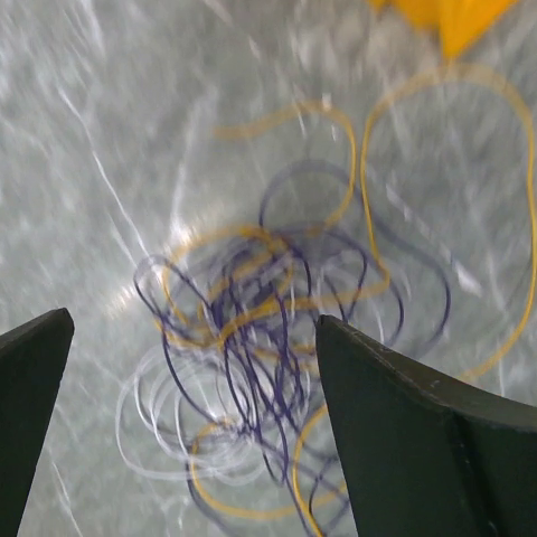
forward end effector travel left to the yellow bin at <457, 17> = 5.9 inches
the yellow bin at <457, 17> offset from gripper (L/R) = Right: 4.9 inches
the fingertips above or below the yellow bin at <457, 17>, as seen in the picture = Below
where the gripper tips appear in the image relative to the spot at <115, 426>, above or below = Above
